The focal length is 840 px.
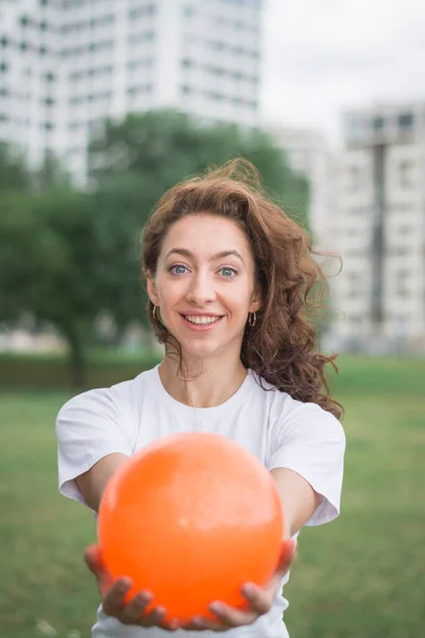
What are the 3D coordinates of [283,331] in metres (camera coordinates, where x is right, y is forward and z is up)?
(0.23, 2.75, -0.04)

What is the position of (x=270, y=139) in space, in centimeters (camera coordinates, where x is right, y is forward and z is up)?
(176, 2573, 545)

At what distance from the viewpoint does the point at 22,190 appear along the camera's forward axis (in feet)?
105

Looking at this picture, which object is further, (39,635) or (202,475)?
(39,635)

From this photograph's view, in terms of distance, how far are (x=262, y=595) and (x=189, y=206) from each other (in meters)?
1.13

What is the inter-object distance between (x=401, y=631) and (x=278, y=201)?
3761 mm

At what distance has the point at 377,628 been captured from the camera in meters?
5.78

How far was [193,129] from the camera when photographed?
2586cm

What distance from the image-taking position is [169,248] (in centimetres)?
244

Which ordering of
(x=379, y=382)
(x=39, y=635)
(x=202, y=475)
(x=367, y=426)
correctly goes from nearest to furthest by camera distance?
(x=202, y=475)
(x=39, y=635)
(x=367, y=426)
(x=379, y=382)

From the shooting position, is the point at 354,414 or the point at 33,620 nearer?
the point at 33,620

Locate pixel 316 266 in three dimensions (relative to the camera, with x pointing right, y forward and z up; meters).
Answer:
(0.35, 2.84, 0.18)

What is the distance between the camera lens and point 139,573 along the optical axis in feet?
6.14

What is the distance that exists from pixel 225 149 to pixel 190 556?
23.8 m

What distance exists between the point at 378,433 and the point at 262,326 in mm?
15066

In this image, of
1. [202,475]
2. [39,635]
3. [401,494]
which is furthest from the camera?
[401,494]

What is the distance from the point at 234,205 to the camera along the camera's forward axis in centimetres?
249

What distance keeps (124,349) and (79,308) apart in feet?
128

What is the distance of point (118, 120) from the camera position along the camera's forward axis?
88.2ft

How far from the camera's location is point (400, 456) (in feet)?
46.3

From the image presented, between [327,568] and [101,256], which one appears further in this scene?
[101,256]

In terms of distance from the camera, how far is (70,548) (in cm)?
792

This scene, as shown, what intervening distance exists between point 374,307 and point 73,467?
7626cm
